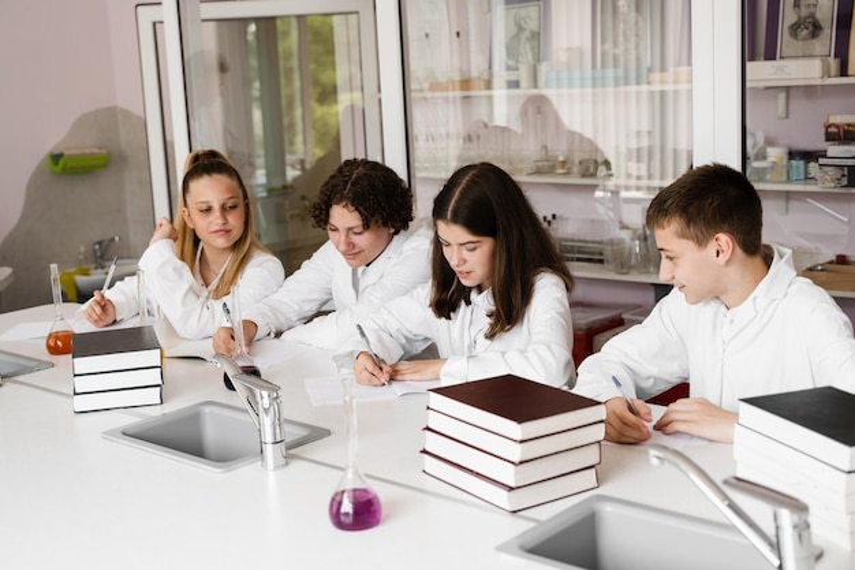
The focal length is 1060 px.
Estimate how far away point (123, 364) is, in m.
2.369
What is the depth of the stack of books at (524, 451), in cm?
169.9
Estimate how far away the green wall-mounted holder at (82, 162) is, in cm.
514.1
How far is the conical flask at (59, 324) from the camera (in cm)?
293.4
